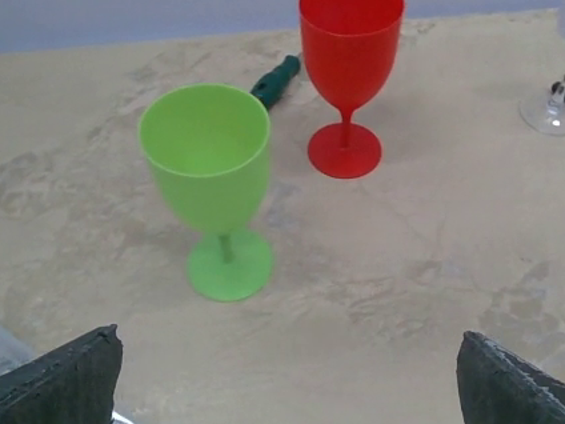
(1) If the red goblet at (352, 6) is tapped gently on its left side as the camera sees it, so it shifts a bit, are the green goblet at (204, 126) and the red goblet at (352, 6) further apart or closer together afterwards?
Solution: Further apart.
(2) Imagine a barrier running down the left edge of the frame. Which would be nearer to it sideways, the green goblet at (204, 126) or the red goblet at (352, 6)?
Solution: The green goblet.
